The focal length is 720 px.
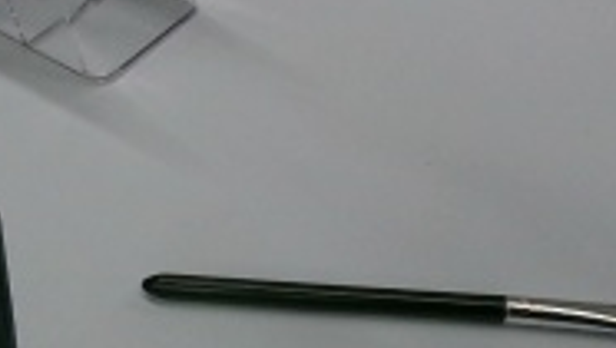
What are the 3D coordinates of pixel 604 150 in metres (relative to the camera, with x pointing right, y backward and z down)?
(0.098, -0.242, -0.008)

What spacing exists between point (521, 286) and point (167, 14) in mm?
167

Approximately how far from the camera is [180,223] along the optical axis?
0.23 meters

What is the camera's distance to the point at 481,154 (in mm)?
241

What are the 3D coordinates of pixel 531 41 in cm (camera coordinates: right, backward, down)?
(8.5, -27.8, -5.0)

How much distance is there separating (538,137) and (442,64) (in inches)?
1.85

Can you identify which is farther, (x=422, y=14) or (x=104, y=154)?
(x=422, y=14)

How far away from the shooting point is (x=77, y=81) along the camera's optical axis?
270 mm

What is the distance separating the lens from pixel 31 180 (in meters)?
0.24

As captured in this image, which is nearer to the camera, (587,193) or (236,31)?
(587,193)

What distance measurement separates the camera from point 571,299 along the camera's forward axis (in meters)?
0.20

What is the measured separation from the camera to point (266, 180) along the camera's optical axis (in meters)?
0.24

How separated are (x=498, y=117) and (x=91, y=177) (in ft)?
0.46

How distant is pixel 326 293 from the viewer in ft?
0.67

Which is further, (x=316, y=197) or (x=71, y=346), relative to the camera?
(x=316, y=197)

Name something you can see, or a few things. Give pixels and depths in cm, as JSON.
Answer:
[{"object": "brush", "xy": [412, 296], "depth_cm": 20.2}]

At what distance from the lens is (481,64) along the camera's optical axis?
0.27 m

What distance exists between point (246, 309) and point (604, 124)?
138mm
